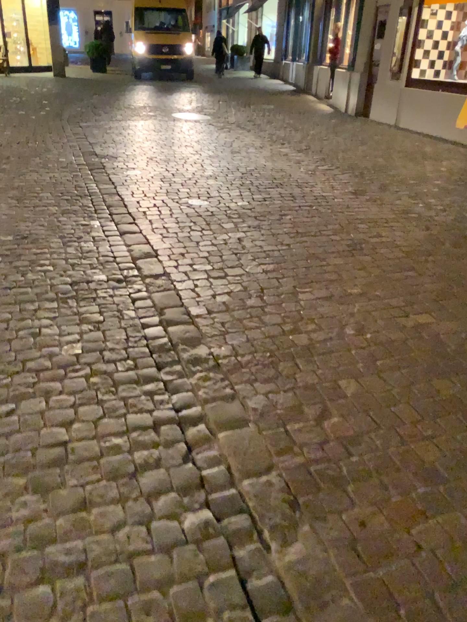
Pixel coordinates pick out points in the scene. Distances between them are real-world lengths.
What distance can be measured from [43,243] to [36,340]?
1.33m

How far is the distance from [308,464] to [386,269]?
6.29ft

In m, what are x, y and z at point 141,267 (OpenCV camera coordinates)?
(-0.57, -0.23, 3.22)

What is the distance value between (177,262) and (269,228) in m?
1.01

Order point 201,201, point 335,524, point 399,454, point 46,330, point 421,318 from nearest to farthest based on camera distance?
point 335,524 → point 399,454 → point 46,330 → point 421,318 → point 201,201

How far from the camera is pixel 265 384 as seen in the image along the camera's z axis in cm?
219

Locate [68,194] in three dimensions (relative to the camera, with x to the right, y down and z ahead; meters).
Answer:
(-1.46, -0.98, 4.57)

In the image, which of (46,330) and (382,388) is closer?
(382,388)

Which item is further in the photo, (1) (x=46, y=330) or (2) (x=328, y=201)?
(2) (x=328, y=201)

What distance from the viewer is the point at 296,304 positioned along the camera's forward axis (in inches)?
112

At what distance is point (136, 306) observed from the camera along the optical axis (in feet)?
9.03

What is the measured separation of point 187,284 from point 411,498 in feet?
5.81

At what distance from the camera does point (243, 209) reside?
445 cm

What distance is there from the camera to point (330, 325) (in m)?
2.64

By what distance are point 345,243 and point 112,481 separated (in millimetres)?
2668

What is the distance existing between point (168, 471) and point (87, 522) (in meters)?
0.31

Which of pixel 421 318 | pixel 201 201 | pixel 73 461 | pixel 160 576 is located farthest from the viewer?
pixel 201 201

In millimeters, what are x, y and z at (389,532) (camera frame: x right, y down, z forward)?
(467, 680, 1534)

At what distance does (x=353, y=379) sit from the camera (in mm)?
2236

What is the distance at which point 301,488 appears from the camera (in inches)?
66.2

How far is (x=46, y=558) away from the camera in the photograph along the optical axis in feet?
4.53

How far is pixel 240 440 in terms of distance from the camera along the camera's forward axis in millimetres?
1874

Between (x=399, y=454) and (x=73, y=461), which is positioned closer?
(x=73, y=461)
